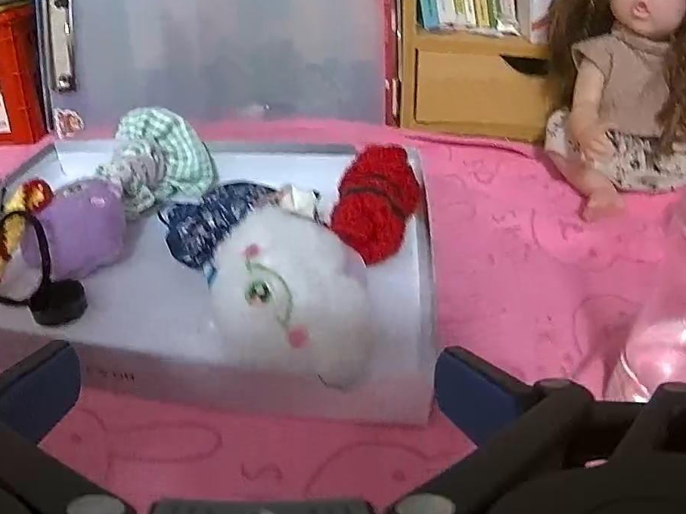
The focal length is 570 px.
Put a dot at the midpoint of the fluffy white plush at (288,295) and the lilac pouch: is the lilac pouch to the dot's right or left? left
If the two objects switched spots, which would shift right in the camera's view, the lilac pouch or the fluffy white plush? the lilac pouch
